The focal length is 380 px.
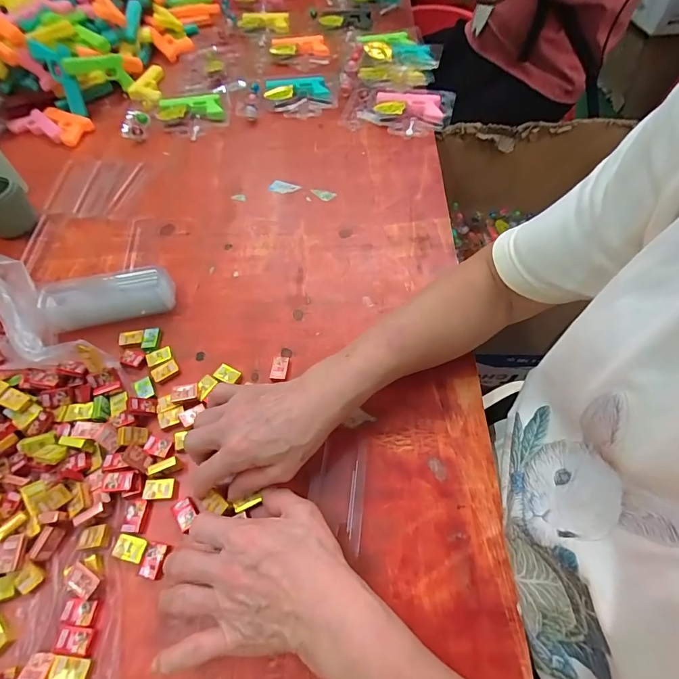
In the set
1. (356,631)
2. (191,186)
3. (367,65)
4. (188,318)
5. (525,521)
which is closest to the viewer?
(356,631)

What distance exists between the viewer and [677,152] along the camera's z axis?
0.670 feet

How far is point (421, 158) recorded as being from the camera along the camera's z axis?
0.593 metres

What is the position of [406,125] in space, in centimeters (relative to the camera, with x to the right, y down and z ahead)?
(10.9, -34.8, 61.9)

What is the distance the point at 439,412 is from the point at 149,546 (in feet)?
0.918

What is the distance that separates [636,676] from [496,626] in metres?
0.108

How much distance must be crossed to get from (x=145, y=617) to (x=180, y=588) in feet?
0.218

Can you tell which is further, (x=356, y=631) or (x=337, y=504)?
(x=337, y=504)

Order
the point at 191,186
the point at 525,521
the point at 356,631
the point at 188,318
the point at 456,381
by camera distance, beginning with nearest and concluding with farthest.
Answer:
the point at 356,631 → the point at 525,521 → the point at 456,381 → the point at 188,318 → the point at 191,186

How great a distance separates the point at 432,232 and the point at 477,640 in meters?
0.424

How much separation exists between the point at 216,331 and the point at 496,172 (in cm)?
75.5

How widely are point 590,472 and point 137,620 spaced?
348 mm

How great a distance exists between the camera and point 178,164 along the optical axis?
1.995 feet

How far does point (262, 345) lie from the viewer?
420mm

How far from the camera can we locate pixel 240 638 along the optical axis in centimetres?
24.4

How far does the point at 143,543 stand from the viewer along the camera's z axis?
315mm

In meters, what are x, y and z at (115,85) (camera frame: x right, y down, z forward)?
(-0.428, -0.486, 0.729)

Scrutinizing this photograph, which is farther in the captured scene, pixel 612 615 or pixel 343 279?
pixel 343 279

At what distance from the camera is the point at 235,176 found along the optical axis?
1.914ft

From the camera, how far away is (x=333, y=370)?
32.5 cm

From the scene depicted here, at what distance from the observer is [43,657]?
0.275 metres

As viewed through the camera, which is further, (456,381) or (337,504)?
(456,381)

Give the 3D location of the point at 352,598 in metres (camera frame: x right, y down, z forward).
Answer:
(0.008, 0.164, 0.240)
